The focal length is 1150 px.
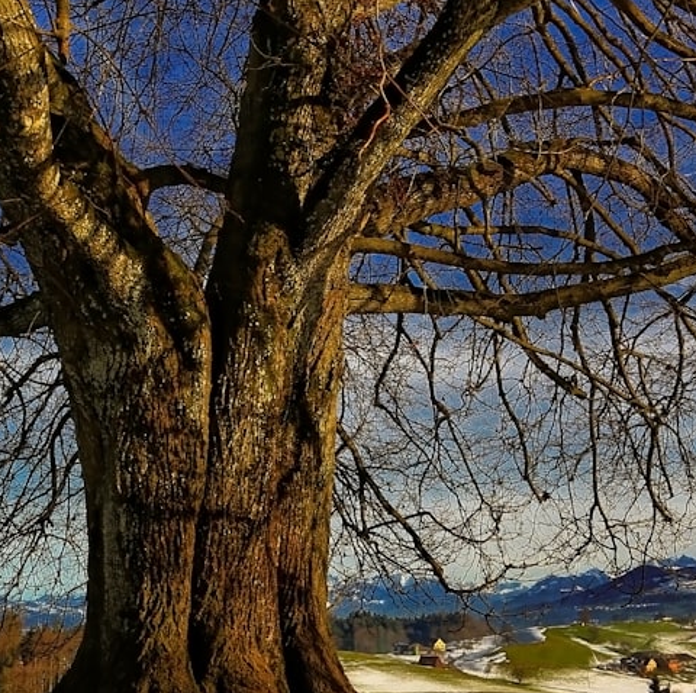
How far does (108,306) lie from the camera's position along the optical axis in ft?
16.9

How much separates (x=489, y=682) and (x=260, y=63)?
67.2ft

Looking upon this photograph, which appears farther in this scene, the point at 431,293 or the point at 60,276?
the point at 431,293

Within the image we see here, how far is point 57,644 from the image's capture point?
7.69 metres

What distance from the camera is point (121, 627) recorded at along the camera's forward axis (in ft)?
17.4

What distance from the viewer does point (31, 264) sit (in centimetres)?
528

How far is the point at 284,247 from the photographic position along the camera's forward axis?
5.47 meters

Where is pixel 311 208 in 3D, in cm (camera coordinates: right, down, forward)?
(-16, -63, 514)

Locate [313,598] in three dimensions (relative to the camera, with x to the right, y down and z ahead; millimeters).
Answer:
(-154, 1188, 5640)

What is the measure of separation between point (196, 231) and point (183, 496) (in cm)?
227

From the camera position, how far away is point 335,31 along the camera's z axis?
223 inches

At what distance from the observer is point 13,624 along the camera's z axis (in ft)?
29.7

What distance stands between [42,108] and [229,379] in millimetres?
1488

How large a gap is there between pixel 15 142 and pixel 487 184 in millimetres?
2473

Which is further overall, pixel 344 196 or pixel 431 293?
pixel 431 293

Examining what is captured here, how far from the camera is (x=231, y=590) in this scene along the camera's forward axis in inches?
209

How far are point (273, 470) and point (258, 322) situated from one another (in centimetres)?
69

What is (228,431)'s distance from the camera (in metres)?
5.38

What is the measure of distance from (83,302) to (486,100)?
7.24 feet

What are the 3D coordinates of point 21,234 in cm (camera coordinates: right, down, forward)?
(-144, -51, 517)
